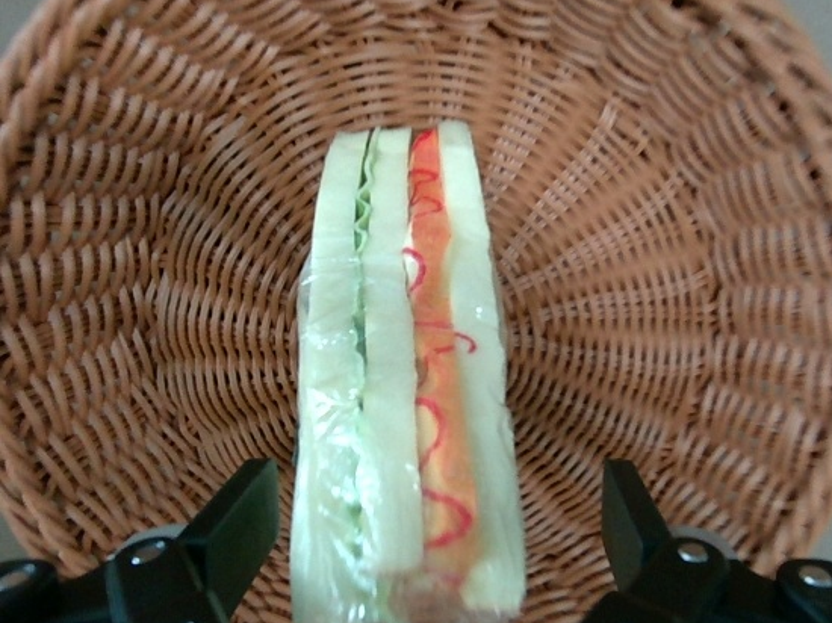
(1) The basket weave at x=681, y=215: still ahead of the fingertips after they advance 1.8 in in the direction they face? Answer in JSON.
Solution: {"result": true}
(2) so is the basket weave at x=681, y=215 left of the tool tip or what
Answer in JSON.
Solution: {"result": false}
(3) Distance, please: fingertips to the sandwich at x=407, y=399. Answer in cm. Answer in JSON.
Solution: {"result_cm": 3.8}
